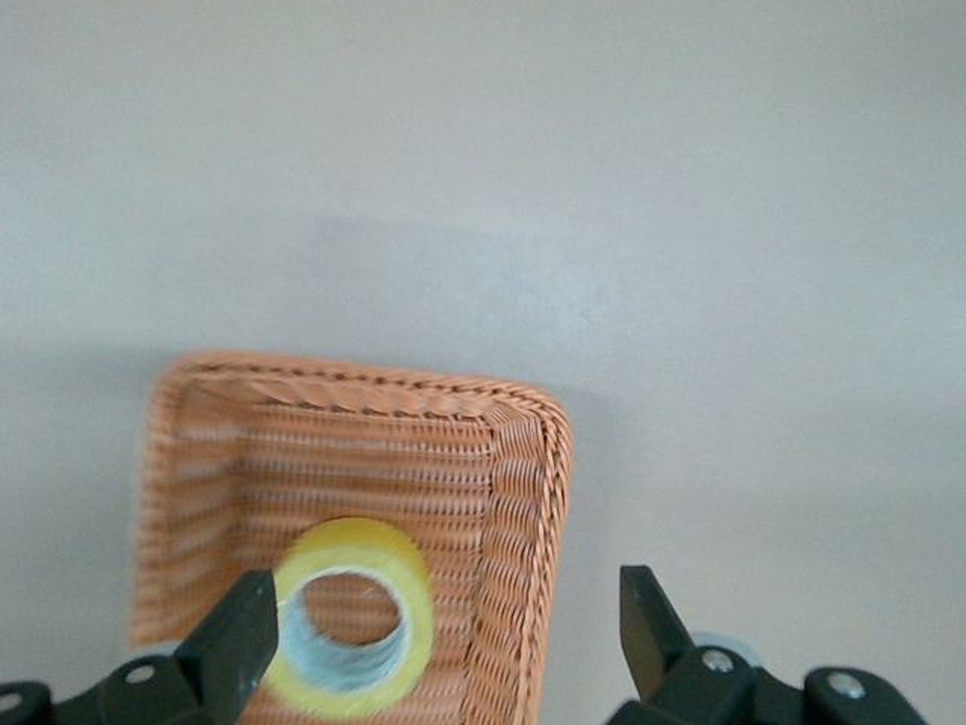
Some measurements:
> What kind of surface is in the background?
A plain, light grey surface
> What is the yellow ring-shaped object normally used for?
Sticking or sealing things
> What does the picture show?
A roll of yellow tape sits in a brown woven basket on a plain pale surface, with two black gripper fingers at the bottom edge.
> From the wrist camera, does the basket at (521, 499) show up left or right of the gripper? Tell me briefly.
Should be right.
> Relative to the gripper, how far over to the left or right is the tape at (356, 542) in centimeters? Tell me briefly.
About 6.8 centimeters left.
